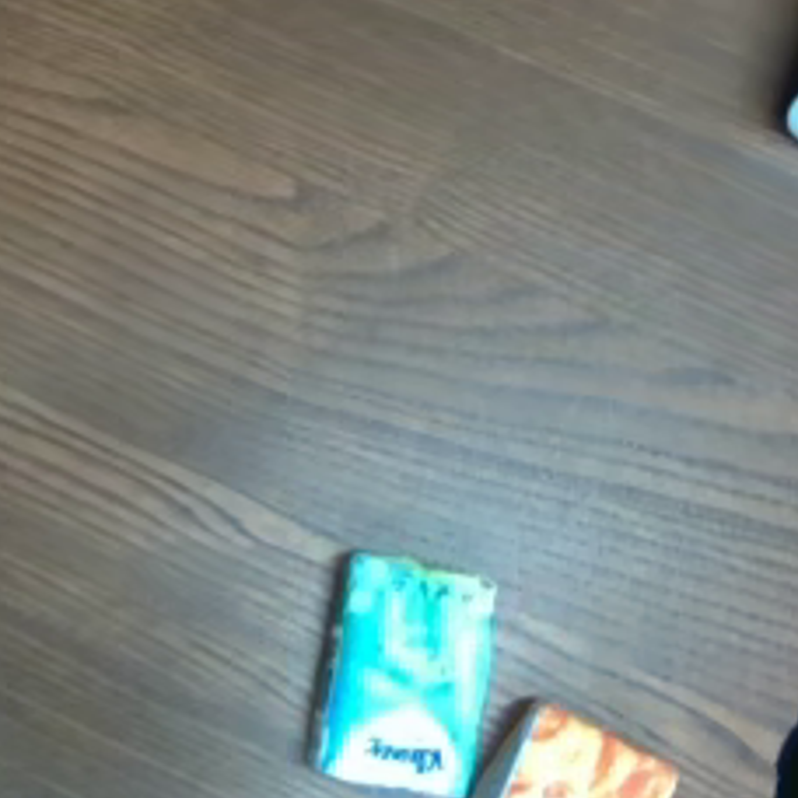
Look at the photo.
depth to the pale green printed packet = 38.7 cm.
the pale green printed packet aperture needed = 5.3 cm.
